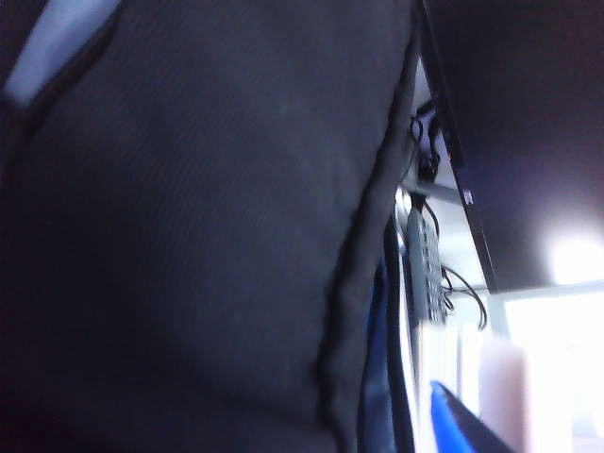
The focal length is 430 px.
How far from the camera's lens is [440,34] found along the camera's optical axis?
0.360 meters

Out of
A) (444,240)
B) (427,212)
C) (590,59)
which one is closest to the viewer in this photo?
(590,59)

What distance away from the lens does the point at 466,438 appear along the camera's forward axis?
3.06 inches

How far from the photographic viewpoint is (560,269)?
0.625 metres

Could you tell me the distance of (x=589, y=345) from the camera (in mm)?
796

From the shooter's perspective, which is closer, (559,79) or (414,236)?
(559,79)

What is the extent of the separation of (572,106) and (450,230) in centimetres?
37.5

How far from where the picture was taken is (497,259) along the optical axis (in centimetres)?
62.3

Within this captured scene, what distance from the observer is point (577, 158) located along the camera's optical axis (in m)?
0.452

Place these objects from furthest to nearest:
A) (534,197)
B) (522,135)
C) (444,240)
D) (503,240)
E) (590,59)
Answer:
(444,240)
(503,240)
(534,197)
(522,135)
(590,59)

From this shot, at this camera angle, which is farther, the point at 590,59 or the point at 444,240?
the point at 444,240

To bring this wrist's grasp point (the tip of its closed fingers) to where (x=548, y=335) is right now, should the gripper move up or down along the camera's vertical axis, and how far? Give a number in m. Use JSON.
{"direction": "down", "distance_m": 0.173}

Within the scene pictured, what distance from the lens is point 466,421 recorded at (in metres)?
0.082

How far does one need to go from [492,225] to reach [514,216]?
29mm

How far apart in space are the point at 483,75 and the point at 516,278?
385 mm

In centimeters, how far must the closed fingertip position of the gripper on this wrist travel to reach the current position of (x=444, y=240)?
73.9

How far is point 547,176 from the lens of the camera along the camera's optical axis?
0.480 meters

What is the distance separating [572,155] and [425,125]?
15.5 centimetres

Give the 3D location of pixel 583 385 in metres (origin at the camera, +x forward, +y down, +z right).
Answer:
(0.769, 0.283, 0.490)

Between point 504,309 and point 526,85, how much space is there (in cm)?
62.8

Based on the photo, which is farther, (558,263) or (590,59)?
(558,263)

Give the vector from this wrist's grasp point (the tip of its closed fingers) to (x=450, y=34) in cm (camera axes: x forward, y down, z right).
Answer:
(26.4, -19.9, 12.6)

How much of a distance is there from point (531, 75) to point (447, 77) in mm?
71

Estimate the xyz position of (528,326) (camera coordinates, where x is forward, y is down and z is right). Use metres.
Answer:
(0.869, 0.199, 0.441)

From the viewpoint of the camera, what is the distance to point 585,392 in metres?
0.763

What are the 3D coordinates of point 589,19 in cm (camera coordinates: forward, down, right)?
(33.5, -16.4, 21.9)
